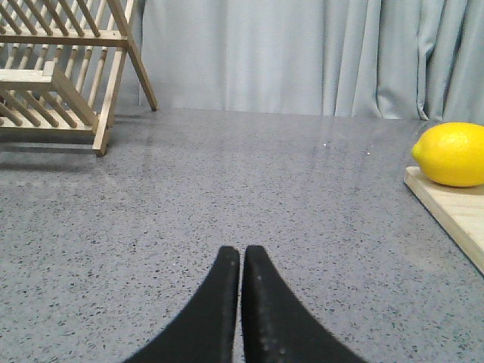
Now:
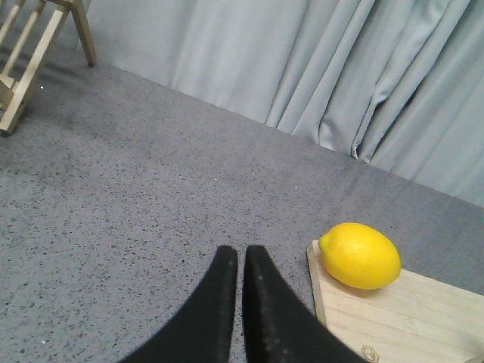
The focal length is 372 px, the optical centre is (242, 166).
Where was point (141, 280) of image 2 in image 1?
[246, 219]
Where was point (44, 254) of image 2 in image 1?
[155, 214]
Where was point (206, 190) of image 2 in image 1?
[283, 160]
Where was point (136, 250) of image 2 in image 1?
[234, 202]
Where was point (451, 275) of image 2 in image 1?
out of view
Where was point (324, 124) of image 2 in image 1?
[380, 97]
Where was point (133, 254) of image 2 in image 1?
[232, 205]
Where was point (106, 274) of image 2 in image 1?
[213, 219]
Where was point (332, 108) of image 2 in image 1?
[383, 77]
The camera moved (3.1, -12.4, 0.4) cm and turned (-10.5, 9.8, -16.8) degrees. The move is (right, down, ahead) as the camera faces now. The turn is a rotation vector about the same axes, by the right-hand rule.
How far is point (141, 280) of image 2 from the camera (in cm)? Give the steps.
Match in image 1: (246, 219)
Lens distortion: small
Corrected for the turn = (246, 219) rotated by (10.5, -9.8, 16.8) degrees = (177, 141)
Disparity in y = 141 − 280 = -139 px
Pixels from centre = 141 − 166 = -25 px
Depth = (focal length × move down − pixels from centre × move ahead) / disparity = (372 × (-12.4) − (-25) × 0.4) / (-139) = (-4612.8 − (-10)) / (-139) = -4602.8 / (-139) = 33.1 cm
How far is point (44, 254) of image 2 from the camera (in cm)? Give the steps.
Match in image 1: (155, 214)
Lens distortion: small
Corrected for the turn = (155, 214) rotated by (10.5, -9.8, 16.8) degrees = (84, 109)
Disparity in y = 109 − 254 = -145 px
Pixels from centre = 109 − 166 = -57 px
Depth = (focal length × move down − pixels from centre × move ahead) / disparity = (372 × (-12.4) − (-57) × 0.4) / (-145) = (-4612.8 − (-22.8)) / (-145) = -4590 / (-145) = 31.7 cm
